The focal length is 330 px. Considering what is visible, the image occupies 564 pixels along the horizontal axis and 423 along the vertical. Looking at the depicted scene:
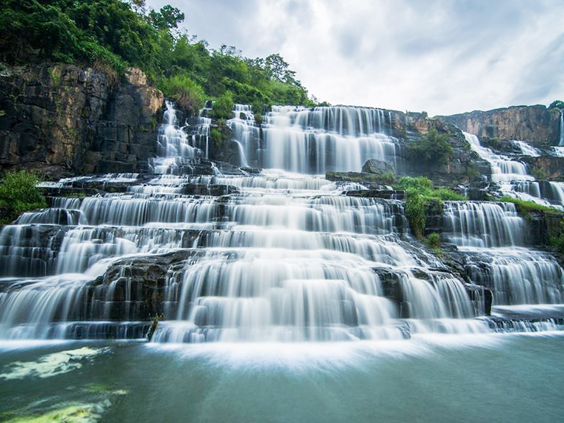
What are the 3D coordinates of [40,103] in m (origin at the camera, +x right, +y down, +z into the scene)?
(-12.15, -5.45, 16.99)

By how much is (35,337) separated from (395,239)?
10268 millimetres

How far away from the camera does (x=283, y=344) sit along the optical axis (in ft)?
22.7

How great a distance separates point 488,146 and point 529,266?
2332cm

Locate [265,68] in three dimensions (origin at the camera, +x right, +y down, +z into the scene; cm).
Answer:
(-237, -2031, 4683)

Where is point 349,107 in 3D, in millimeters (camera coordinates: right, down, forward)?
(5694, -8773, 27589)

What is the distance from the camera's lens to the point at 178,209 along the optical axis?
12.6 meters

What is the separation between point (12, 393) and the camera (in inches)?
187

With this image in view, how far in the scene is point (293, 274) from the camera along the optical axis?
8.42 metres

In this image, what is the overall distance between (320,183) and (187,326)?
37.1 feet

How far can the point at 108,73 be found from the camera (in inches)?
789

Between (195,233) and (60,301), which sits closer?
(60,301)

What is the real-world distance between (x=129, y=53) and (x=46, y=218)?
50.5ft

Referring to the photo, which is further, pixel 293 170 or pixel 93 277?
pixel 293 170

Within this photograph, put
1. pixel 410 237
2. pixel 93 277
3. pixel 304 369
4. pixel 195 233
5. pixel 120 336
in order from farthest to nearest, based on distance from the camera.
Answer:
pixel 410 237, pixel 195 233, pixel 93 277, pixel 120 336, pixel 304 369

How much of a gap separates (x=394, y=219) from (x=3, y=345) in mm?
11776

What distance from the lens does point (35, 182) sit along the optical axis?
1237 cm

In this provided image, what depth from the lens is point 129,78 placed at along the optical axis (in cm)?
2108

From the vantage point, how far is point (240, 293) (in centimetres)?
803

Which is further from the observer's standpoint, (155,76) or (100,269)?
(155,76)

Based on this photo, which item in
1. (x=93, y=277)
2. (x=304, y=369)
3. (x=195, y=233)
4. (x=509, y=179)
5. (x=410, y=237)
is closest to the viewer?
(x=304, y=369)

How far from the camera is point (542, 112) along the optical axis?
38.3m

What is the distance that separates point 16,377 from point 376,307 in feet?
22.8
